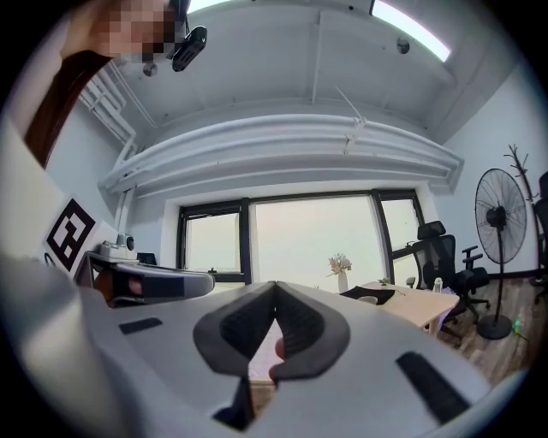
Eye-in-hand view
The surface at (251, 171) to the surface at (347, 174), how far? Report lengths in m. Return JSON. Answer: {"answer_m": 1.050}
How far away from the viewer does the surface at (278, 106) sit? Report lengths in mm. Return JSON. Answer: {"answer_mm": 1495}
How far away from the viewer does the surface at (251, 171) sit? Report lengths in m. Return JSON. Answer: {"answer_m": 1.321}
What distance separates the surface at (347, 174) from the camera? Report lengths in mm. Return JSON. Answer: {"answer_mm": 1285}
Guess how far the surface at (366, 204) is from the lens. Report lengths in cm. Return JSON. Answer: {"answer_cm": 155.0}
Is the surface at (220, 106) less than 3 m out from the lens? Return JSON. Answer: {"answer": true}
